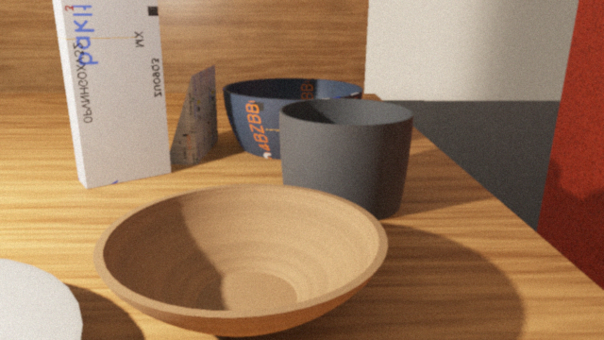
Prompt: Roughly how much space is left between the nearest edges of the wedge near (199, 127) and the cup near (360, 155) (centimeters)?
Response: 10.8 cm.

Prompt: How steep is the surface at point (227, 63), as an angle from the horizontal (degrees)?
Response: 90 deg.

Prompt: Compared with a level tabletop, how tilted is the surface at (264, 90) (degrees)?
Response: 84 deg.

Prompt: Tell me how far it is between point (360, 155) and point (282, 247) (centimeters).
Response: 8.5 cm.

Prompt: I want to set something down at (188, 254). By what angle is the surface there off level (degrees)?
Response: 39 deg.

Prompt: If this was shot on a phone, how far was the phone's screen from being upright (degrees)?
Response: 19 deg.

